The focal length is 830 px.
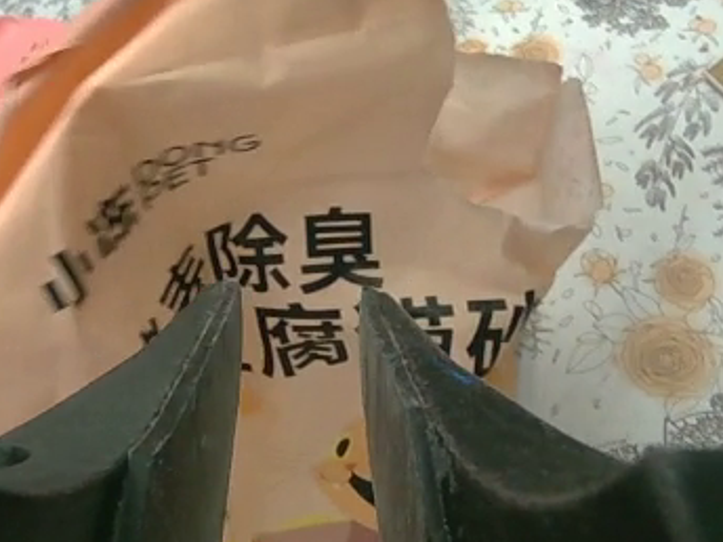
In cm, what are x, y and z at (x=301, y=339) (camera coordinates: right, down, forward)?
(-1.7, 1.9, 23.5)

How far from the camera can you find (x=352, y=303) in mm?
230

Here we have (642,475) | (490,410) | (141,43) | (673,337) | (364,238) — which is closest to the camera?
(642,475)

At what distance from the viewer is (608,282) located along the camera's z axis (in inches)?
16.16

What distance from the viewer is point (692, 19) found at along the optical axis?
0.490 m

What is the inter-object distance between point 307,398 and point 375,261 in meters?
0.052

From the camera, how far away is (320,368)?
0.243 meters

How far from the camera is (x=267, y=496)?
0.887 feet

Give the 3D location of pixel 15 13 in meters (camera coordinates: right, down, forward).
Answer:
(-0.282, -0.209, 0.640)

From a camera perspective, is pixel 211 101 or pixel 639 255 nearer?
pixel 211 101

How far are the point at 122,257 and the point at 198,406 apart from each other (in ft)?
0.346

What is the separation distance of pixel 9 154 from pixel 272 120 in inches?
2.40

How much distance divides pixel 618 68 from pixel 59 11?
1.395ft

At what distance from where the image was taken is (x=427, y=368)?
0.105m

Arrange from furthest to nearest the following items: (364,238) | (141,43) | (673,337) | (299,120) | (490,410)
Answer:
1. (673,337)
2. (364,238)
3. (299,120)
4. (141,43)
5. (490,410)

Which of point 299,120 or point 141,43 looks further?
point 299,120

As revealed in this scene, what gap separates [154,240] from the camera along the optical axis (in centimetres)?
20.1

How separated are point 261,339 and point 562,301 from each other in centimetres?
21.6

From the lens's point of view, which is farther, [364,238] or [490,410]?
[364,238]

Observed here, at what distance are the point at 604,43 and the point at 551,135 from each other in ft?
0.877

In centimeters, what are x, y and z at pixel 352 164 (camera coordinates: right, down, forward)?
(-0.3, -2.8, 21.3)

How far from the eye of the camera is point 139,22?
181 mm

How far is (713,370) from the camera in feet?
1.240
